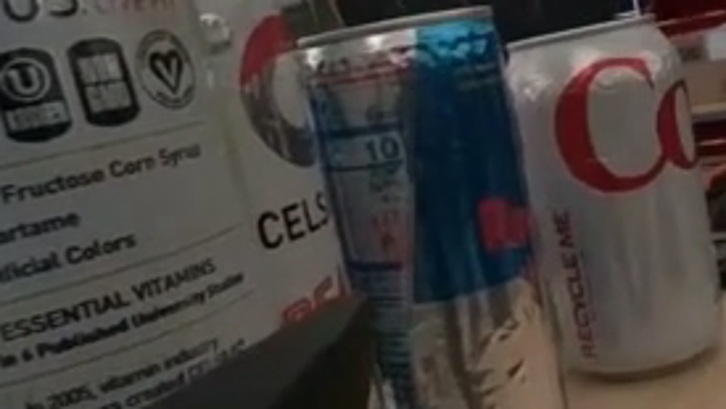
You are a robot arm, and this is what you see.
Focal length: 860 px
ok so the spot at pixel (476, 77) and the spot at pixel (545, 193), which one is further away from the camera in this shot
Answer in a sentence.
The farther one is the spot at pixel (545, 193).
So is the spot at pixel (399, 83) further from the camera than 40 centimetres, would you say? (yes/no)
no
Please determine how far apart the spot at pixel (476, 77) and the spot at pixel (558, 106) are. (in centimetres) Tell me briefly.
roughly 6.9 centimetres
From the camera, how far is the spot at pixel (407, 201)? (in centimetres) Answer in a sentence.
Its depth is about 21.0 centimetres.
the depth at the spot at pixel (590, 188)? (in centimetres) Answer in a sentence.
I'd estimate 27.0 centimetres.
How far away from the viewer does the spot at pixel (558, 106) sit? (in centimetres) Tell me briefly.
Depth: 26.9 centimetres.
